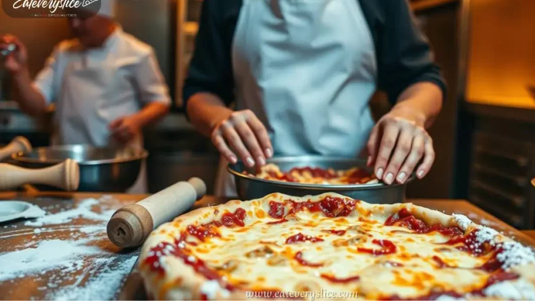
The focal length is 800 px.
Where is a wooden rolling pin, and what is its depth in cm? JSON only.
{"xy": [152, 212], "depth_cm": 88.6}
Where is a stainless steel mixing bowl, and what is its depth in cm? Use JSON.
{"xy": [300, 188], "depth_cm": 95.1}
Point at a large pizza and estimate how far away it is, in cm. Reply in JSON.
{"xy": [331, 254], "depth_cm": 79.5}
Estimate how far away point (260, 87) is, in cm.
127.7
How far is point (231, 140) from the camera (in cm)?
104.7
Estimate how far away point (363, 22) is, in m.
1.315
